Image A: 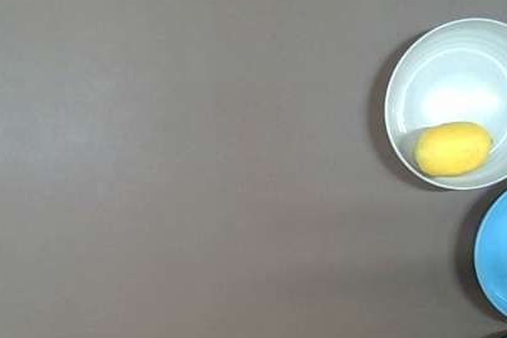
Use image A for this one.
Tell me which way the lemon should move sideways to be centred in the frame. left
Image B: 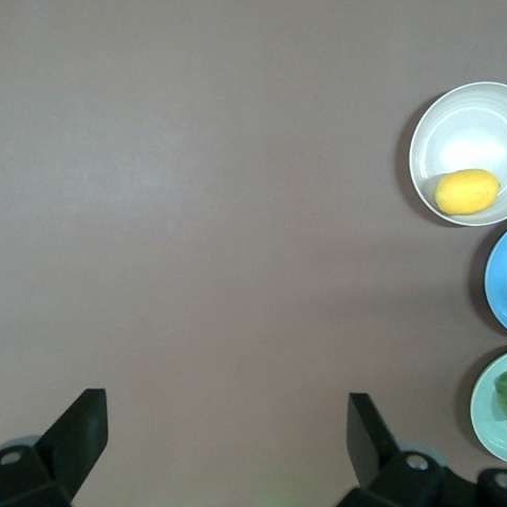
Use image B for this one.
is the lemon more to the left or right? right
